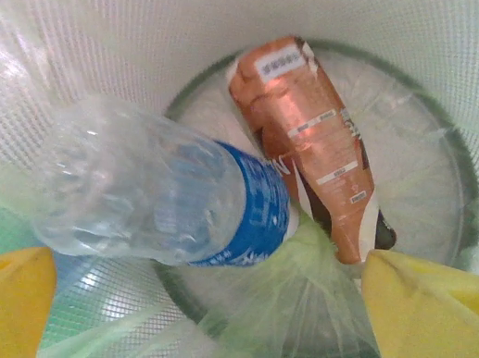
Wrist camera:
What is the separation between the fingertips and the brown bottle? (Unit: inches) Just the number.
Answer: 5.2
